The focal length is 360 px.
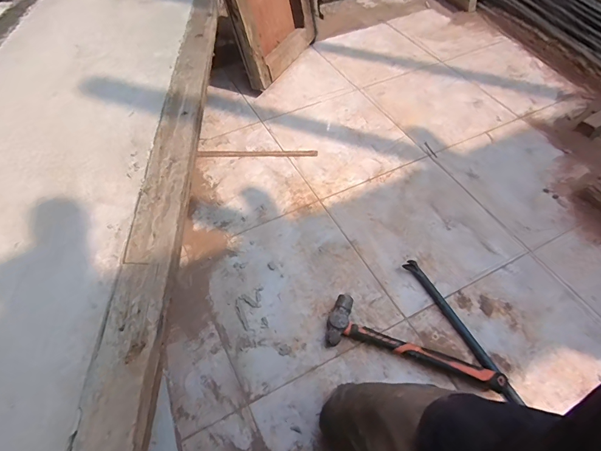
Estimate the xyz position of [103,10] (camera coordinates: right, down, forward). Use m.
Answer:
(-0.511, -0.554, 0.898)

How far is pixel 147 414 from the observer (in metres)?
0.385

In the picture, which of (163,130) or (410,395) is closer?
(410,395)

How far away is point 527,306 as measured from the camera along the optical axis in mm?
882

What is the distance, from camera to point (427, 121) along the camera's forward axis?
4.077 feet

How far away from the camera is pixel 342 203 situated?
104.1cm

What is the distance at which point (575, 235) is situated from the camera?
3.310 feet

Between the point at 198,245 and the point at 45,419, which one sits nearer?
the point at 45,419

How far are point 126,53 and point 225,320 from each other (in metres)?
0.655

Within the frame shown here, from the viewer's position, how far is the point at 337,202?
1045 mm

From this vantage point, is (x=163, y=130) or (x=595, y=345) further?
(x=595, y=345)

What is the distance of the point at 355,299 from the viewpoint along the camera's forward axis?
87.6 centimetres

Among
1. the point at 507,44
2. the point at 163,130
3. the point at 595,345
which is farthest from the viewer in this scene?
the point at 507,44

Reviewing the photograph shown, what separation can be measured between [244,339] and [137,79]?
61.5 cm

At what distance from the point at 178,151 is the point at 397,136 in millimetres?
800

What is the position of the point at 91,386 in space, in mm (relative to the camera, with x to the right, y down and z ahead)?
(-234, 180, 389)

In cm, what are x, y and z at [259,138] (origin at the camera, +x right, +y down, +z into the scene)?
(-13.7, -28.6, 117.8)

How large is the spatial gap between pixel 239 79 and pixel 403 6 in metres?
0.883

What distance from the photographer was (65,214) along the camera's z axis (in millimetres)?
534

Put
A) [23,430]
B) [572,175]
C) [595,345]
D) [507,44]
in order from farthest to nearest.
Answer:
[507,44]
[572,175]
[595,345]
[23,430]

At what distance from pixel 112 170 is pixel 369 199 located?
27.08 inches

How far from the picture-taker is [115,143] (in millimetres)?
627

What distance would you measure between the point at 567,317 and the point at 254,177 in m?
0.869
